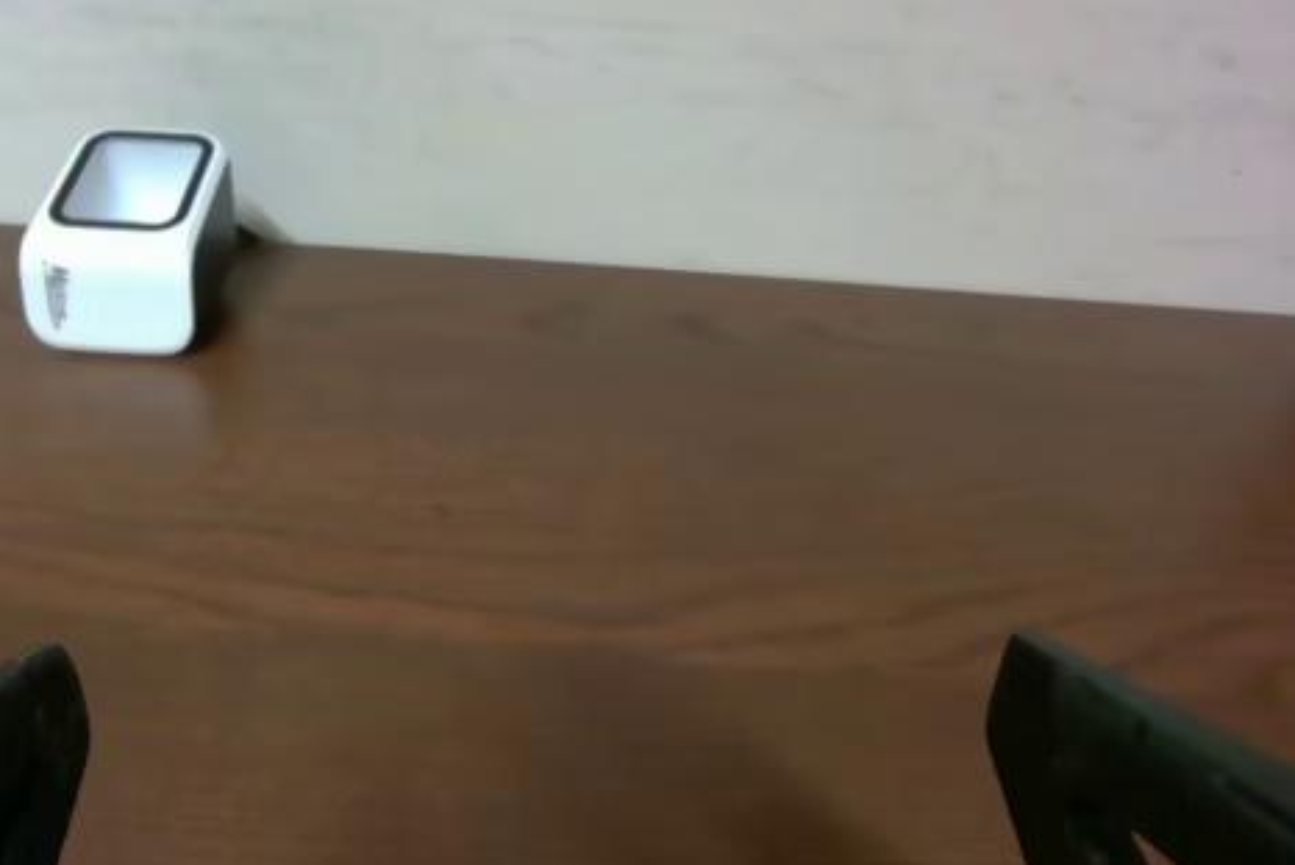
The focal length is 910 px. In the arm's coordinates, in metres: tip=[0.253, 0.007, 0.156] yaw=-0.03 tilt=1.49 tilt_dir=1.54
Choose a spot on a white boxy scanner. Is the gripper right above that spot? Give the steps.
White boxy scanner: pixel (132, 246)
Where the gripper would land: below the image
Offset right in the image ≈ -0.193 m
Offset up in the image ≈ 0.356 m
Image right, in the arm's axes = (cos(yaw), sin(yaw)) = (cos(-0.03), sin(-0.03)) = (1.000, -0.030)
Image up, in the arm's axes = (-sin(yaw), cos(yaw)) = (0.030, 1.000)
Move = offset right × image right + offset up × image up = -0.193 × (1.000, -0.030) + 0.356 × (0.030, 1.000) = (-0.182, 0.362) m
Target = tip + move = (0.253, 0.007) + (-0.182, 0.362) = (0.071, 0.369) m
Length of the move = √((-0.182)² + 0.362²) = 0.405 m
Lined up (within 0.02 m)? 0.405 ≥ 0.02, so no
